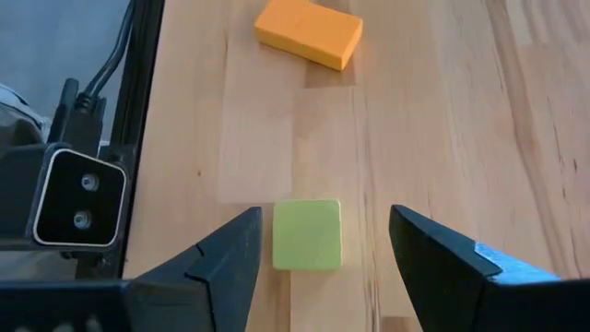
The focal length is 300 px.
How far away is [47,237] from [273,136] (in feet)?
0.382

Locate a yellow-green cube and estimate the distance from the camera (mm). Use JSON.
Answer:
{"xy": [307, 234], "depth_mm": 131}

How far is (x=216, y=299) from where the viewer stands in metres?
0.064

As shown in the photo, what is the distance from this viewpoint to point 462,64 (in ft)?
0.583

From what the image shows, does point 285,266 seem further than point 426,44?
No

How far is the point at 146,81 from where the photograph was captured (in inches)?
7.86

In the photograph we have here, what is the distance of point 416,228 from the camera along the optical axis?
3.35 inches

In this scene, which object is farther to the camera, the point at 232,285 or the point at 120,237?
the point at 120,237

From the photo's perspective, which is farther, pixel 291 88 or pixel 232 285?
pixel 291 88

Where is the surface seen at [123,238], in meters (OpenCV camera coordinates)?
(-0.101, 0.041, 0.171)

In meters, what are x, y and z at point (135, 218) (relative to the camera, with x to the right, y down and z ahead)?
(-0.097, 0.030, 0.175)

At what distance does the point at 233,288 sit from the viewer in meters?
0.074

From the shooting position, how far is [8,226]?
121 mm

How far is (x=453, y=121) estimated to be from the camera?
0.553ft

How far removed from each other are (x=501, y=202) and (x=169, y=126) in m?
0.196

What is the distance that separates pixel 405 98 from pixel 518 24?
0.279 feet

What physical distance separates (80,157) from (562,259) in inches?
9.34

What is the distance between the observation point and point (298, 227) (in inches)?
5.21
